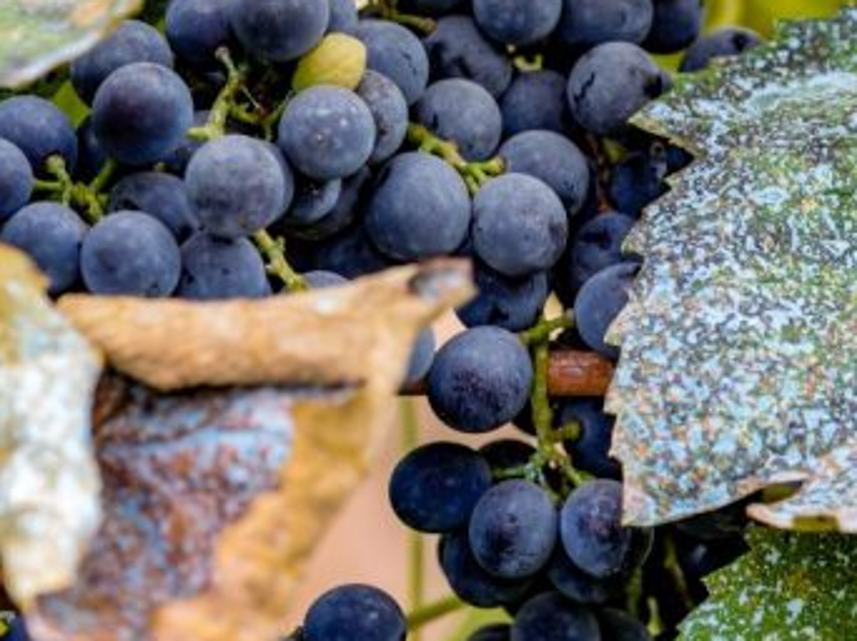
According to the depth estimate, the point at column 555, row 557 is 45.4 centimeters from the camera.
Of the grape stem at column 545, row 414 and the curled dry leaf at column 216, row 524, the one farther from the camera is the grape stem.
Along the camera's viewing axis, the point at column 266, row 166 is 42.5 centimeters out.
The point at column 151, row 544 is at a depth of 37.6 centimeters.
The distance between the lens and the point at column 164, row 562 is 37.4 centimeters.
